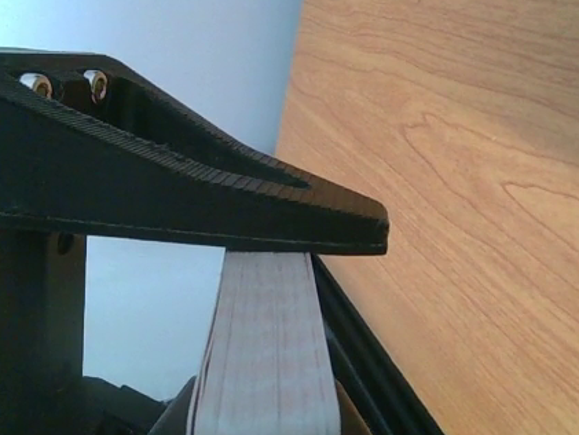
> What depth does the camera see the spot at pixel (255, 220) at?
0.085 m
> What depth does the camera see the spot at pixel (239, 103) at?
0.517 m
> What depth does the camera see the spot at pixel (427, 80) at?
0.280 m
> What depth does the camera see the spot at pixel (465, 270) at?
0.250 m
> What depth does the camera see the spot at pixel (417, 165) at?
0.287 m
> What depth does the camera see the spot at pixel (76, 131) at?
0.076 m
